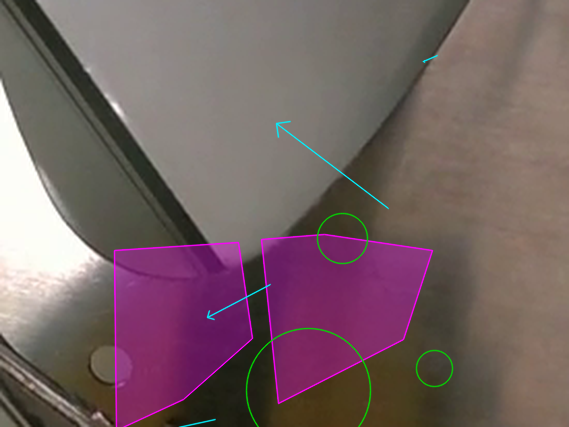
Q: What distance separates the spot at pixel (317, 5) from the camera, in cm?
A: 7.2 cm
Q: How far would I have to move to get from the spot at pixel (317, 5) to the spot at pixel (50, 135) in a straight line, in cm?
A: 2.6 cm
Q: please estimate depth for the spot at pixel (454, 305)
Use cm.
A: 7.7 cm
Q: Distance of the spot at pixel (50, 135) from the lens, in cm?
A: 7.2 cm
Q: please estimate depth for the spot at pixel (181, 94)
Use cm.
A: 7.3 cm
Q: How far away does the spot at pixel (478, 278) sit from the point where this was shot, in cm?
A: 7.8 cm
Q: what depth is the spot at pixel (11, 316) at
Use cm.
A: 7.4 cm
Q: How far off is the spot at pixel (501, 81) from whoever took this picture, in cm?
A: 7.5 cm
